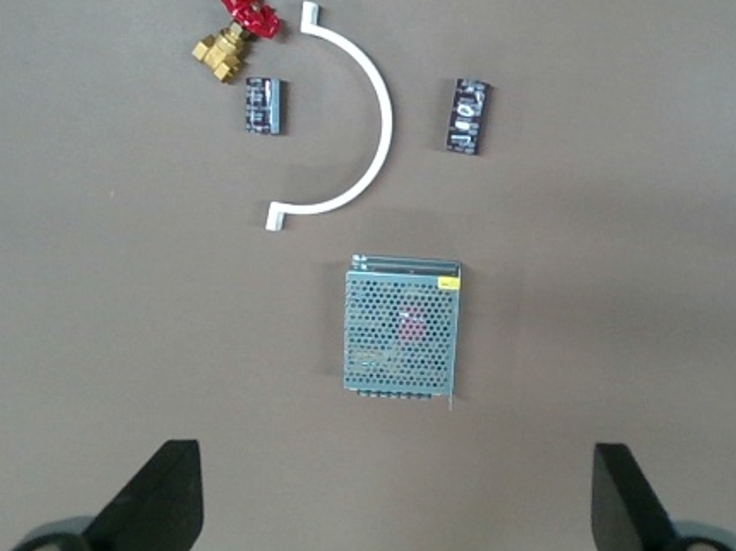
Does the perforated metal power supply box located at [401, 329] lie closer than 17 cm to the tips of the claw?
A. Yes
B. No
B
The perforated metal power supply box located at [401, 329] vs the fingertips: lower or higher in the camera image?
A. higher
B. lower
A
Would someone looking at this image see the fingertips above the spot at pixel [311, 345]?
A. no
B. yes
A
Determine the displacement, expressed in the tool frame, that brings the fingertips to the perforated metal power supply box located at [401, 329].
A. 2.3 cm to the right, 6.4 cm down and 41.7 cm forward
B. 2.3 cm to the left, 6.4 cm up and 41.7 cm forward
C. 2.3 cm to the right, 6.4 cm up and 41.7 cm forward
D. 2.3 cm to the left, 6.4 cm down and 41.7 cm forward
D
